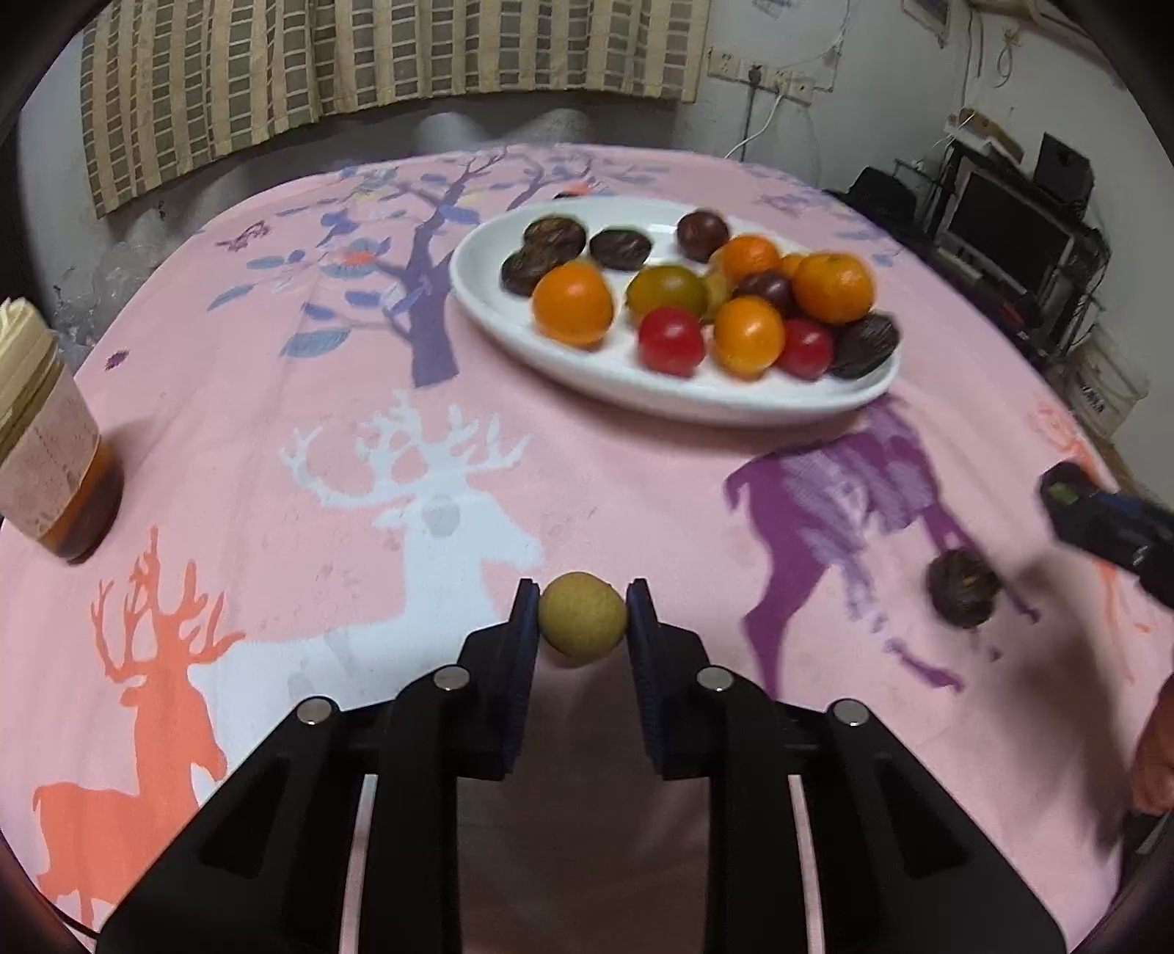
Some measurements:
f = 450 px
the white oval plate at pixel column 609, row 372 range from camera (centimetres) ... 15
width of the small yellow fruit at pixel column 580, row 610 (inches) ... 1
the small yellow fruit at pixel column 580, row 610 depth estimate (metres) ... 0.11
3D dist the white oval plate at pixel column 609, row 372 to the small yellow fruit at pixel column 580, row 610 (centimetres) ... 8
